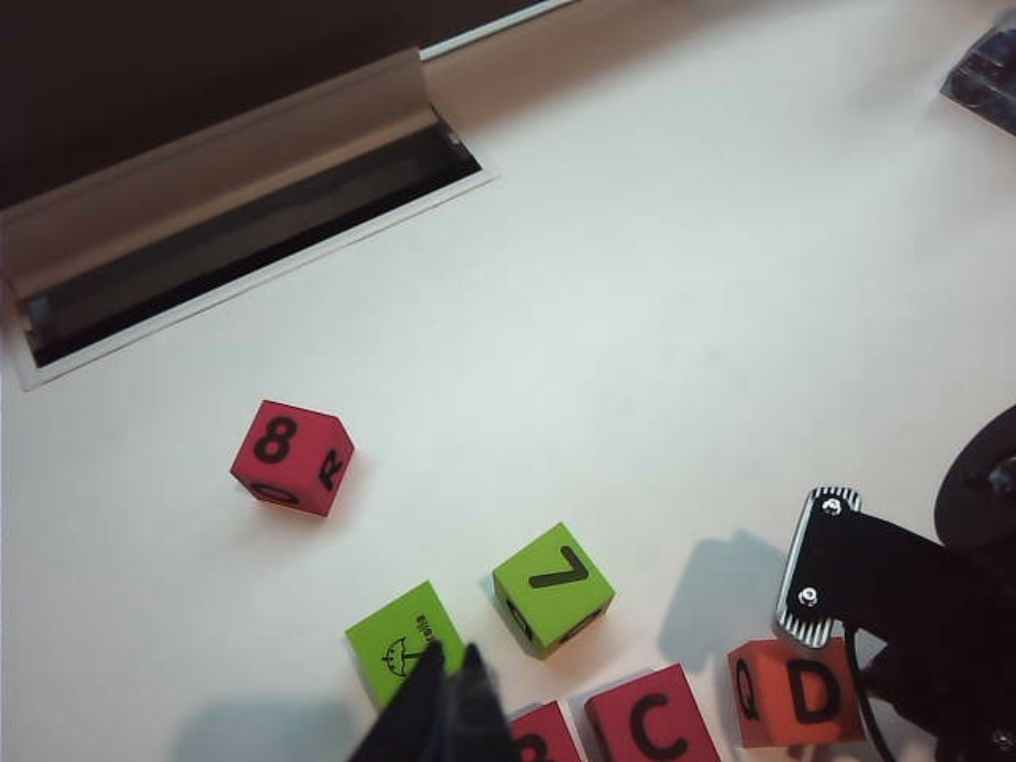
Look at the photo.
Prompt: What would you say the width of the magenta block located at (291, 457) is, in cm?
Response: 6.7 centimetres

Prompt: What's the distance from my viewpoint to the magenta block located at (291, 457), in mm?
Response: 440 millimetres

